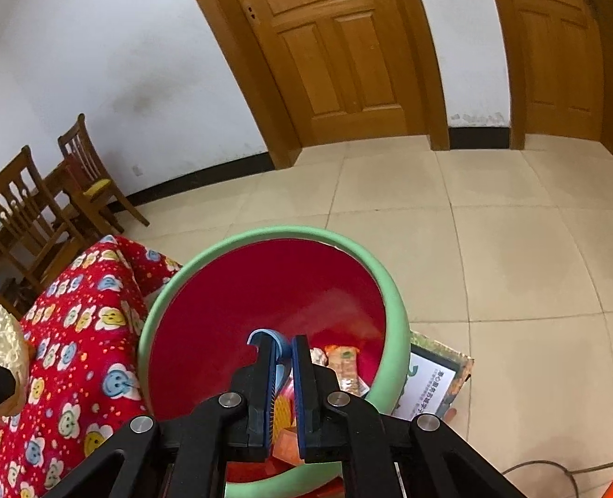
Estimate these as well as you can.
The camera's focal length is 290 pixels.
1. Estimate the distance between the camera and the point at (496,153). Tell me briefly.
About 45.4 inches.
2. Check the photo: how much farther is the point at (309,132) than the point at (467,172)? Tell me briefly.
21.3 inches.
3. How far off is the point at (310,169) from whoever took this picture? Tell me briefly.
Looks like 59.9 inches.
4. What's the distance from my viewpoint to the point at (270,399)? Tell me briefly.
The depth is 3.1 inches.
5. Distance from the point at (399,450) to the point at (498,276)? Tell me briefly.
It comes to 34.1 inches.
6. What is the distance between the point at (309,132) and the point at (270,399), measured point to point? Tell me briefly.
My estimate is 68.9 inches.
